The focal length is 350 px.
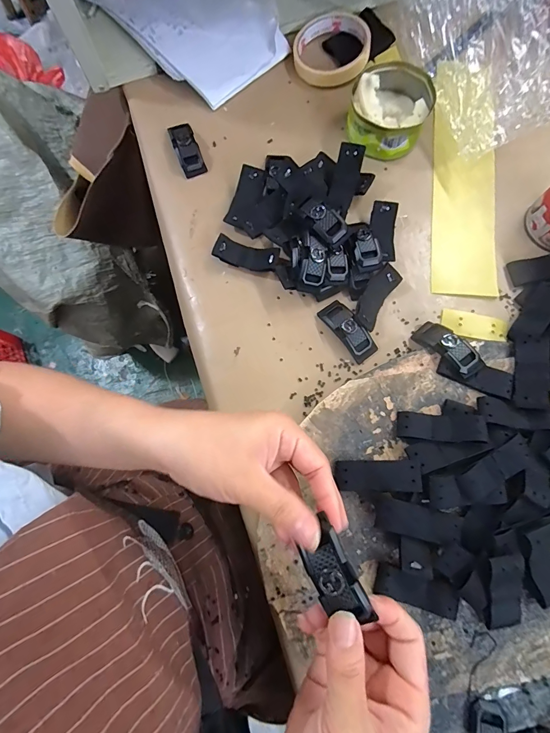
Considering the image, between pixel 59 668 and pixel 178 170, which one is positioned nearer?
pixel 59 668

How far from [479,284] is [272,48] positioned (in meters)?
0.37

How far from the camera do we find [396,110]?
1.307 feet

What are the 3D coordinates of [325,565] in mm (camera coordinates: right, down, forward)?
(29, 116, 206)

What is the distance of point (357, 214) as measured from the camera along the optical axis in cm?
37.7

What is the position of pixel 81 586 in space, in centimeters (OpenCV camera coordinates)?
(-10.4, 11.9, 19.1)

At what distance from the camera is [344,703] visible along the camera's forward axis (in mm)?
184

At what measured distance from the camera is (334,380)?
34.1 centimetres

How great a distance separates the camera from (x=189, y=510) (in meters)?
0.36

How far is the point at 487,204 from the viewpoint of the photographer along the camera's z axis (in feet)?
1.25

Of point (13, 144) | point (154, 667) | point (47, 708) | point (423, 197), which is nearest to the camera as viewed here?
point (47, 708)

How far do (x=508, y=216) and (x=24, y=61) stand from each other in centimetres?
162.6

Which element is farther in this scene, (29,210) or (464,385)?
(29,210)

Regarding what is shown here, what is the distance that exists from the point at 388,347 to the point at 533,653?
0.27 metres

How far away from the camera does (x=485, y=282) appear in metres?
0.36

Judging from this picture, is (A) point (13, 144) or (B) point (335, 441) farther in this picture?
(A) point (13, 144)

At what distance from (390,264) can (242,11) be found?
1.184 ft

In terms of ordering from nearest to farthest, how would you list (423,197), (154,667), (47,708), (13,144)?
(47,708)
(154,667)
(423,197)
(13,144)

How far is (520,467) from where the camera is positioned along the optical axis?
28.5 cm

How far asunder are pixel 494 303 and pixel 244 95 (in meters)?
0.37

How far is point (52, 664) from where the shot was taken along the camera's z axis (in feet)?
0.55

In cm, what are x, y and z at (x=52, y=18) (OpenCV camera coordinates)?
(-85.0, -132.8, 135.4)

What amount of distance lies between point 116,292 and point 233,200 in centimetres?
51.8
